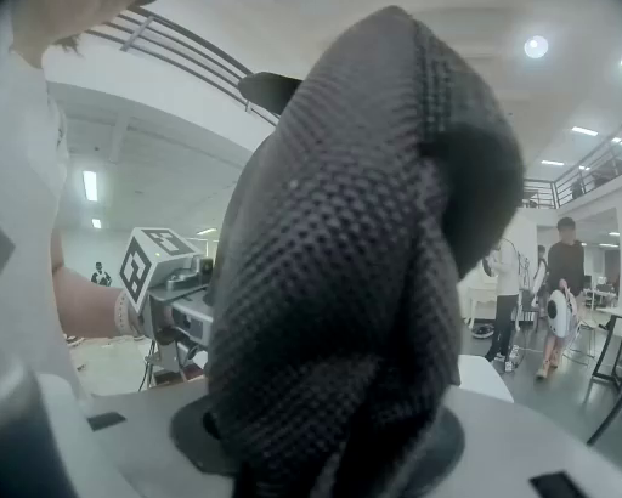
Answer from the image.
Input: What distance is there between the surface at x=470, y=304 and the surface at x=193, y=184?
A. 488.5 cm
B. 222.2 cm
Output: A.
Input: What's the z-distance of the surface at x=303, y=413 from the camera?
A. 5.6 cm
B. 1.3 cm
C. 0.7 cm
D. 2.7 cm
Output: A.
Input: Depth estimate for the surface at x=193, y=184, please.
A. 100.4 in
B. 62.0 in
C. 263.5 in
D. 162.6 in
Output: A.
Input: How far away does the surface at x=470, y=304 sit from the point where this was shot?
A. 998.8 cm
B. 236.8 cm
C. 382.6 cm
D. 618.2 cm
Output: B.
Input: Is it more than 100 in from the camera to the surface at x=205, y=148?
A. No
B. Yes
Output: A.
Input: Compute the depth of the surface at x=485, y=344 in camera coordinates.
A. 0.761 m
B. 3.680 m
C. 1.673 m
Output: C.
